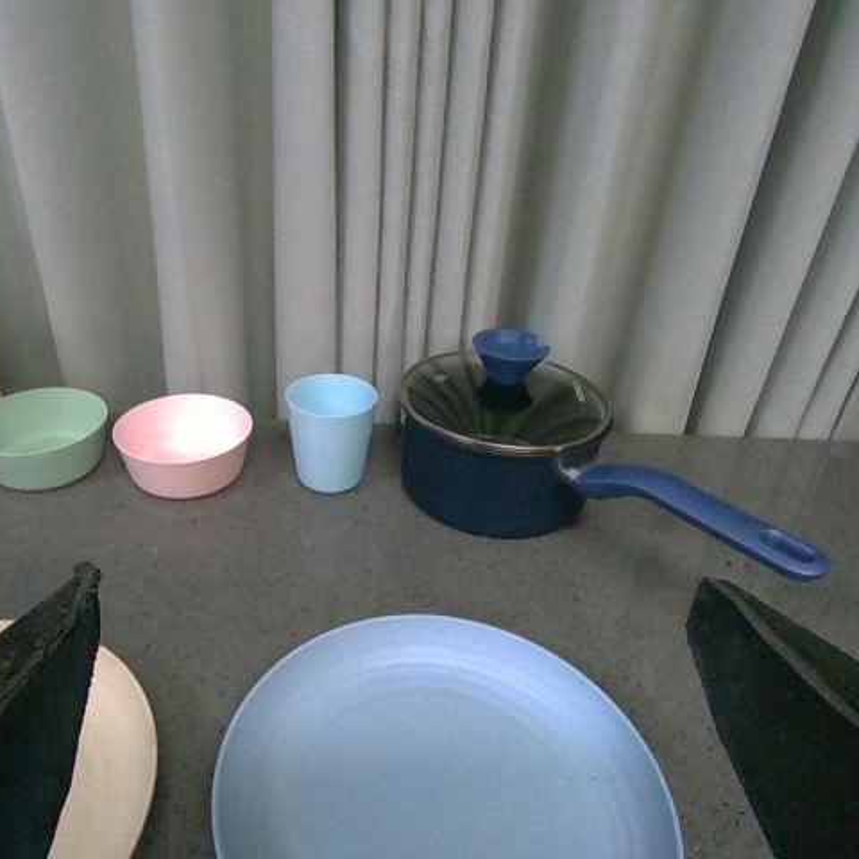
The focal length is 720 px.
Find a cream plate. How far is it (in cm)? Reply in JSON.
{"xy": [117, 754], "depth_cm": 35.9}
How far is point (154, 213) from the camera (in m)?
0.60
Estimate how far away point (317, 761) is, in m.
0.38
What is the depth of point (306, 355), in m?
0.67
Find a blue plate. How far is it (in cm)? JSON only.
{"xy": [446, 754], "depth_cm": 38.4}
